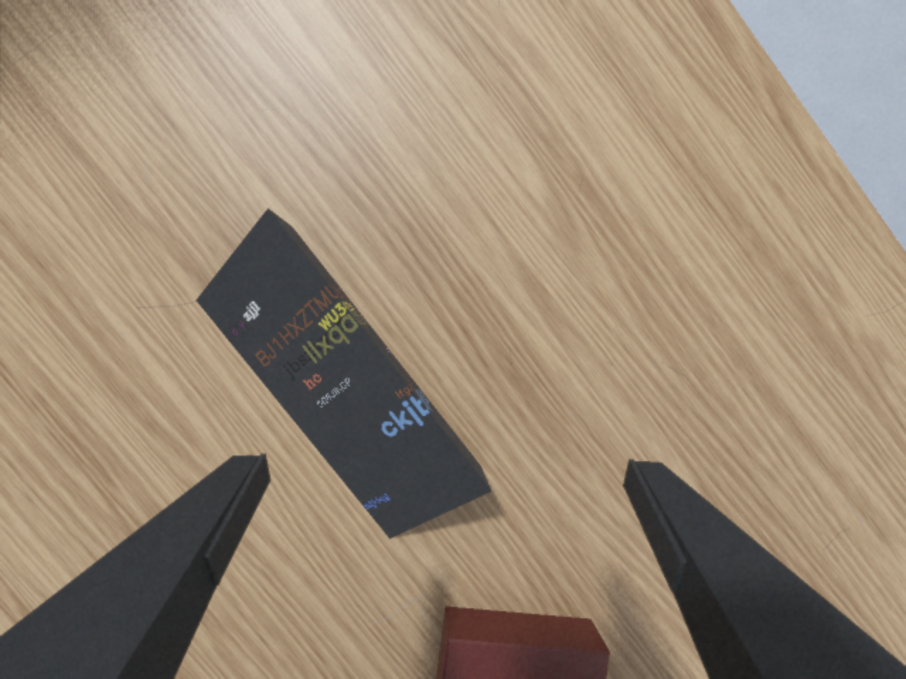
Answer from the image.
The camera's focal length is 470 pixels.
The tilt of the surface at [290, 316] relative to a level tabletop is 32°.
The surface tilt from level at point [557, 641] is 88°.
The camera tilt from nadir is 4°.
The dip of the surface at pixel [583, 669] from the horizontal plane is 0°.
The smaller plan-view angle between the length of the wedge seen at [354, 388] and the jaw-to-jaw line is 51°.
